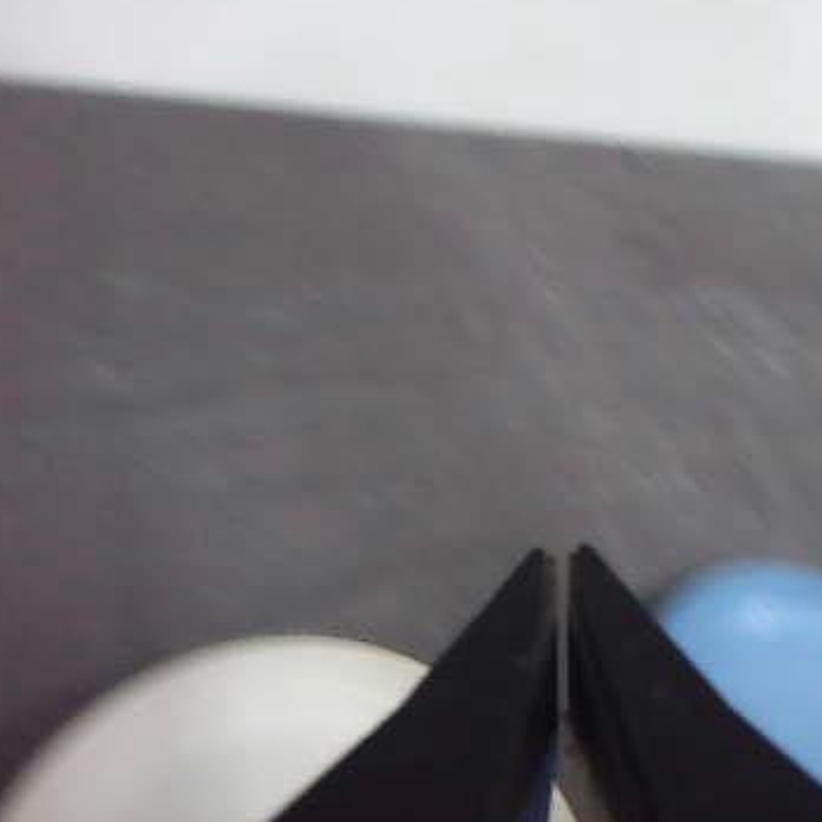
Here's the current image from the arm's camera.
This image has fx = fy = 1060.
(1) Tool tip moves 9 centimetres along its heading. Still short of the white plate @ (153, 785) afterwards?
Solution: yes
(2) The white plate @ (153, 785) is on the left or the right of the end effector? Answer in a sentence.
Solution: In the photo, the white plate @ (153, 785) is found to the left of the gripper.
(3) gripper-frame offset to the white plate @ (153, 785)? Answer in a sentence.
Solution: You'd move 14.6 centimetres to the left, 21.5 centimetres down and 19.3 centimetres forward.
